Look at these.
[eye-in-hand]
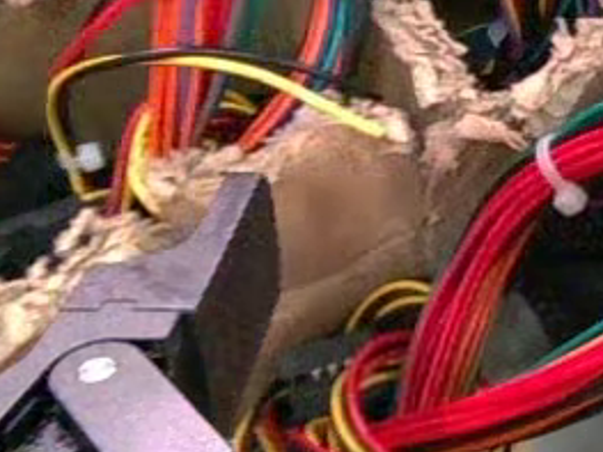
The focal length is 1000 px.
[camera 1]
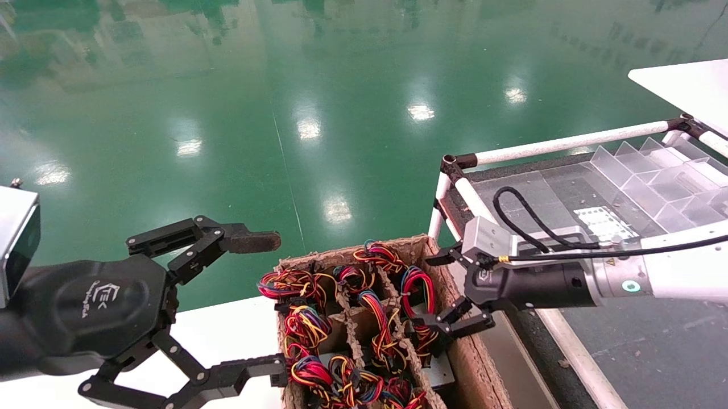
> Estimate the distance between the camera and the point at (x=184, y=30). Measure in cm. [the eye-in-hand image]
It's about 17.3cm away.
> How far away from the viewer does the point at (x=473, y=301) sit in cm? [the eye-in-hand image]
Approximately 18.6cm.
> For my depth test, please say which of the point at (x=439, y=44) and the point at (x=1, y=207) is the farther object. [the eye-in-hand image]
The point at (x=1, y=207) is further.
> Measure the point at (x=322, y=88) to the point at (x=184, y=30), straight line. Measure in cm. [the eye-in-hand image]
Just about 2.6cm.
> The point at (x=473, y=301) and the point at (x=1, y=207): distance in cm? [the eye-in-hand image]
The distance is about 10.9cm.
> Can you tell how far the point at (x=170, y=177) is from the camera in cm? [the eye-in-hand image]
That's 18.4cm.
